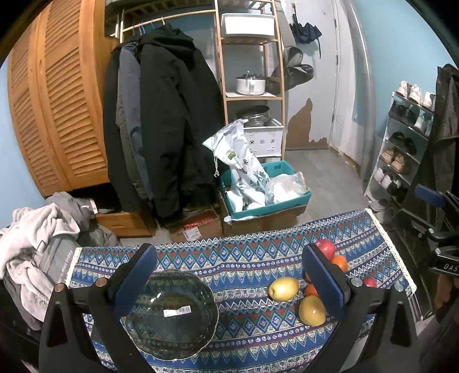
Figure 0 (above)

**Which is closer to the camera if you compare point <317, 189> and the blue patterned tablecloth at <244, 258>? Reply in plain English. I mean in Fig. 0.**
Of point <317, 189> and the blue patterned tablecloth at <244, 258>, nearest the camera position is the blue patterned tablecloth at <244, 258>.

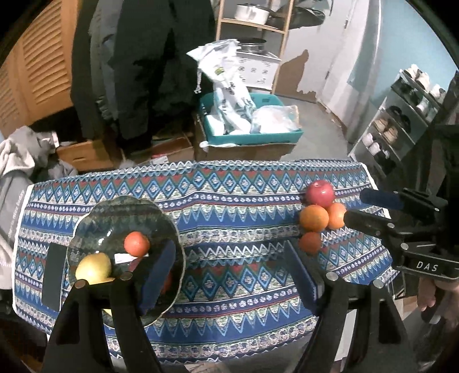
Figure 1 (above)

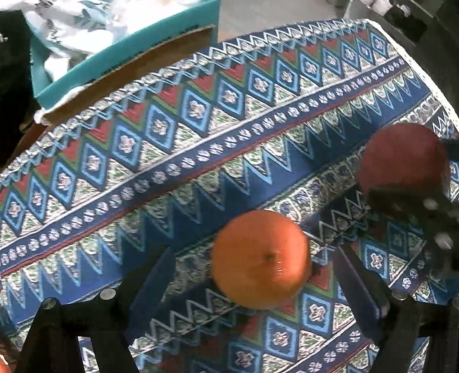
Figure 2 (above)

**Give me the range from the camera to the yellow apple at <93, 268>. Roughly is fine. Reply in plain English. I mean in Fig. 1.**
The yellow apple at <93, 268> sits 0.21 m from the camera.

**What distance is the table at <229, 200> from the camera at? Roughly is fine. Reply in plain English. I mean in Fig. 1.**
The distance from the camera to the table at <229, 200> comes out to 0.36 m.

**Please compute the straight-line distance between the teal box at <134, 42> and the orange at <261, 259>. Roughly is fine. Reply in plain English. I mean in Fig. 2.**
From the teal box at <134, 42> to the orange at <261, 259> it is 0.35 m.

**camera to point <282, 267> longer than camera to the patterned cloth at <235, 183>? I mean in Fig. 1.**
Nope

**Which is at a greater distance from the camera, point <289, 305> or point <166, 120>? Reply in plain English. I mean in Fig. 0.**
For point <289, 305> versus point <166, 120>, the deeper object is point <166, 120>.

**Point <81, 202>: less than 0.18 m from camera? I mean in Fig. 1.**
Nope

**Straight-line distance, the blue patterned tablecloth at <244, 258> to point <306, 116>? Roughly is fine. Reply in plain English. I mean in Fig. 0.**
Between the blue patterned tablecloth at <244, 258> and point <306, 116>, the distance is 1.66 m.

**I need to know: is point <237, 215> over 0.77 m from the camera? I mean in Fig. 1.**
Nope

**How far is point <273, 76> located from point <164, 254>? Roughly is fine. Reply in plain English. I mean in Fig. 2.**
The distance from point <273, 76> to point <164, 254> is 0.21 m.

